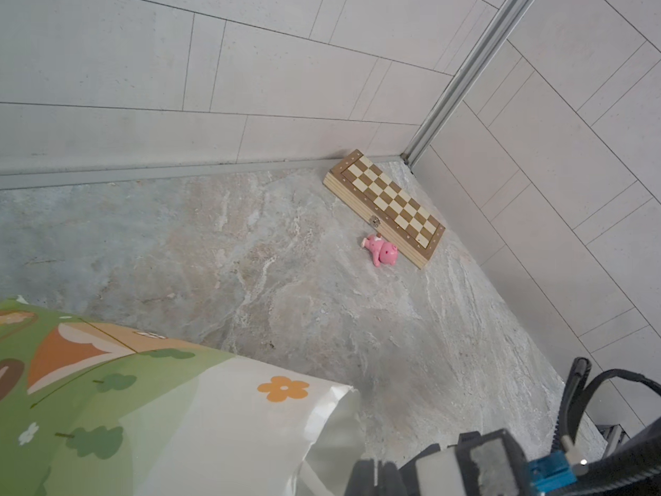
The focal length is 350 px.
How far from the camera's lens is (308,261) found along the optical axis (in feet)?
1.811

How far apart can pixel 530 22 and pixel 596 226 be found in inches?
15.46

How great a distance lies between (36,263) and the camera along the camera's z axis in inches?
15.74

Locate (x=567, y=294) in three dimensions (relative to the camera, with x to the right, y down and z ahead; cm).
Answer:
(51.1, 9.4, 69.7)

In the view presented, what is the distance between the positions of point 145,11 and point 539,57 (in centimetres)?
66.3

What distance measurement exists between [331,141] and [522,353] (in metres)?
0.549

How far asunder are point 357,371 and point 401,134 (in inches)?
22.32

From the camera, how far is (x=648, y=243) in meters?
0.581

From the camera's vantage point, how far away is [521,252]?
757 millimetres

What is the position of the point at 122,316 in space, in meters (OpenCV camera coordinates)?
(-0.217, 0.070, 0.400)

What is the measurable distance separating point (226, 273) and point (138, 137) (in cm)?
20.7

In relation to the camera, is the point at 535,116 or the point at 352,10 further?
the point at 535,116

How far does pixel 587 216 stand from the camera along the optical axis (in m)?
0.647

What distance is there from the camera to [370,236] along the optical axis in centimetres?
62.9

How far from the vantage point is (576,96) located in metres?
0.633

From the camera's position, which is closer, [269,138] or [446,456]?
[446,456]

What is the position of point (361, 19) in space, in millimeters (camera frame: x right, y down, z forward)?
(51, -316, 549)

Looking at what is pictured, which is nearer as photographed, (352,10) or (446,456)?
(446,456)

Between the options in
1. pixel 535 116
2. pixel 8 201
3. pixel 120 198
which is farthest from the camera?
pixel 535 116

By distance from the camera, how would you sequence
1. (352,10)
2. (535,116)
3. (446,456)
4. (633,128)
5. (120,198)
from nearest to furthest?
(446,456)
(120,198)
(352,10)
(633,128)
(535,116)

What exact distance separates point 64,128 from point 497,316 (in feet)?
2.391

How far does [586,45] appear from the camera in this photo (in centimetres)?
61.0

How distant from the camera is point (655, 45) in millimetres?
542
